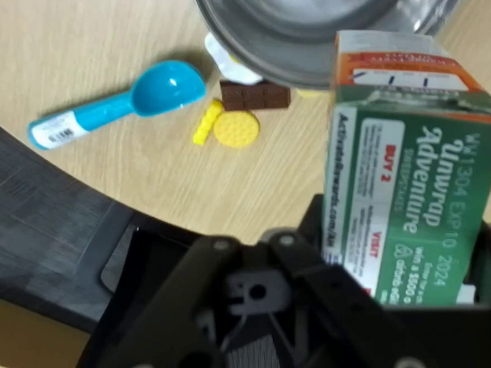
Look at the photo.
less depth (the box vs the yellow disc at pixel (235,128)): The box.
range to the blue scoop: 37.6cm.
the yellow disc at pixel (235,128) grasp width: 4.7cm.
